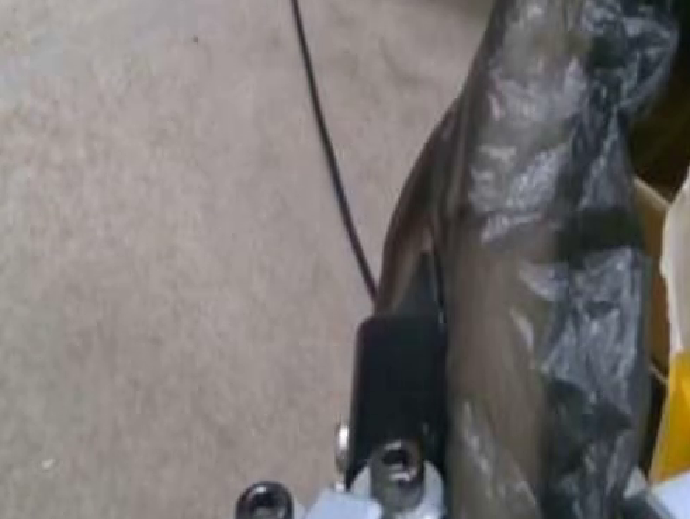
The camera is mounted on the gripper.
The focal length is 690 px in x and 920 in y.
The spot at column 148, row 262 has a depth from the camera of 0.60 metres.
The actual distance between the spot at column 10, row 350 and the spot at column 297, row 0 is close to 0.43 metres.
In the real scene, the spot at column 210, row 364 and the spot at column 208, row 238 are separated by 0.10 metres, point to point.
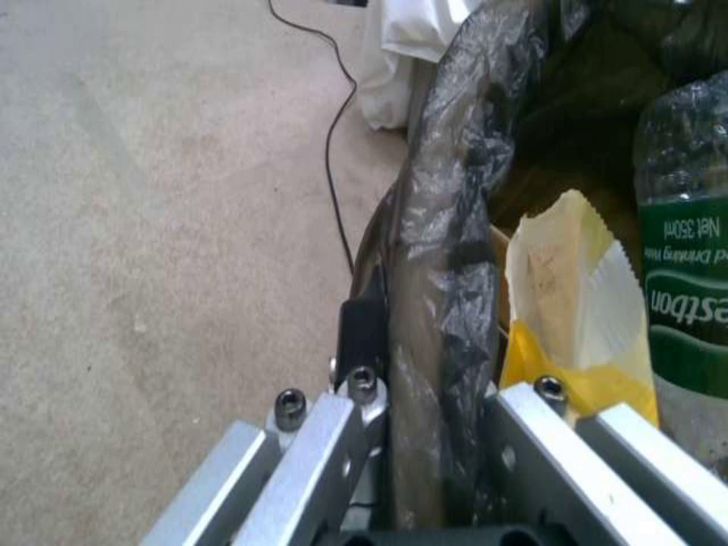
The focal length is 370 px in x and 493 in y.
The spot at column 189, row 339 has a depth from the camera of 0.52 metres.
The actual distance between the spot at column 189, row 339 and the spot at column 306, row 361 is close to 0.17 metres.
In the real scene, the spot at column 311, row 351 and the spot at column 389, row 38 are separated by 0.45 metres, point to point.
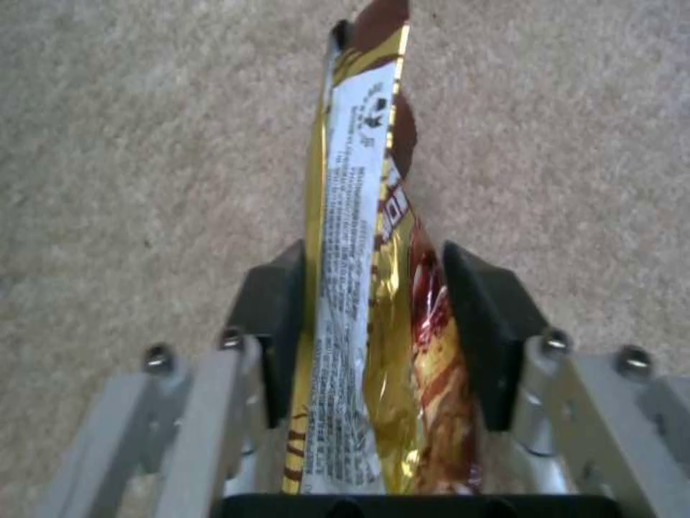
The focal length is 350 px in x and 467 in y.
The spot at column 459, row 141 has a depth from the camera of 0.18 metres.
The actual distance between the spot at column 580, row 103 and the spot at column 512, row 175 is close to 0.05 metres.
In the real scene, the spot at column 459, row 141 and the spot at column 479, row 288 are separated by 0.09 metres, point to point.
